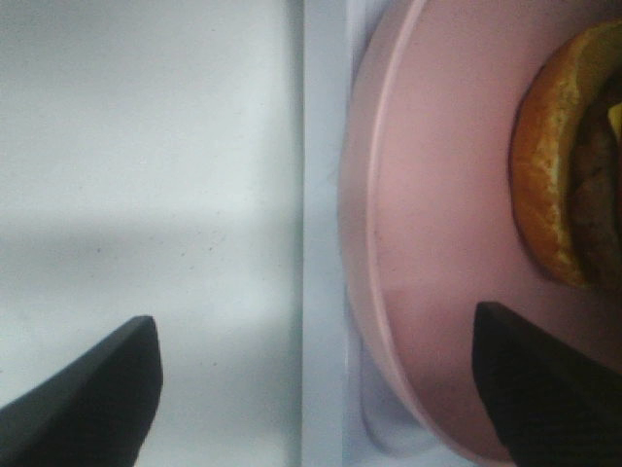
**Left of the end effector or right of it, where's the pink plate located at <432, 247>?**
right

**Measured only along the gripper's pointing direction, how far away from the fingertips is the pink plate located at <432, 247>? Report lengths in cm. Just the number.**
6.5

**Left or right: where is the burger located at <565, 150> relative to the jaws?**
right

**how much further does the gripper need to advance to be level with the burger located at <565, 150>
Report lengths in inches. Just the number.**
2.7

